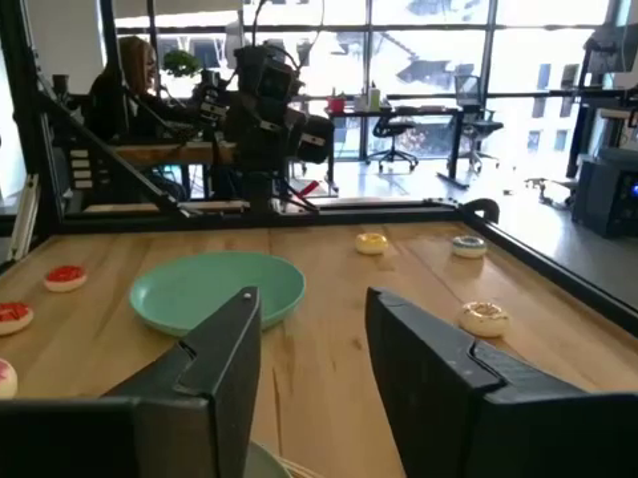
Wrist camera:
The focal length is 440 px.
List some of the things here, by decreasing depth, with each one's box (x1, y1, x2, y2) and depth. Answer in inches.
1. black office chair: [366, 109, 419, 173], 179.3 in
2. black office chair: [455, 74, 504, 174], 177.0 in
3. black desk: [326, 108, 468, 189], 175.2 in
4. black desk: [549, 88, 629, 179], 152.0 in
5. white frosted donut: [355, 232, 388, 255], 25.7 in
6. white frosted donut: [452, 236, 486, 259], 24.8 in
7. white frosted donut: [44, 266, 86, 292], 21.4 in
8. green plate: [130, 251, 306, 336], 20.1 in
9. white frosted donut: [459, 303, 509, 337], 17.3 in

